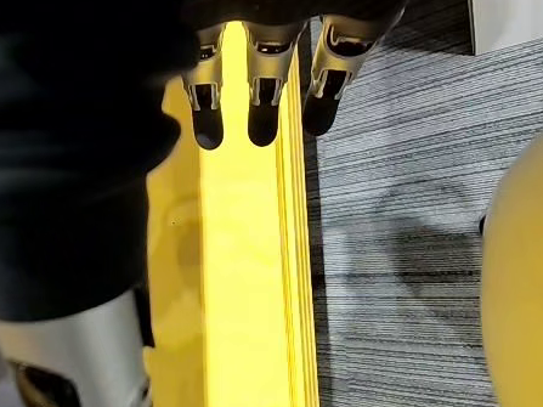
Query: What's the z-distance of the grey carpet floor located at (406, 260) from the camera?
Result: 62.4 centimetres
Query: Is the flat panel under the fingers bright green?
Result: No, the panel under the fingers is yellow.
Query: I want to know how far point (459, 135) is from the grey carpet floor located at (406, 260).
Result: 20.9 centimetres
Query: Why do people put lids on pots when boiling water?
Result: A lid traps heat, so the water boils faster and uses less energy.
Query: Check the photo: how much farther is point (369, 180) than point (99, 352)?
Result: 58.1 centimetres
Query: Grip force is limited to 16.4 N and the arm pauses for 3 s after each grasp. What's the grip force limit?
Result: The grip force limit is 16.4 N.
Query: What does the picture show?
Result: A robot hand with dark-tipped metal fingers hovers over a bright yellow object beside a grey streaked surface, with a blurry yellow shape at the right edge.
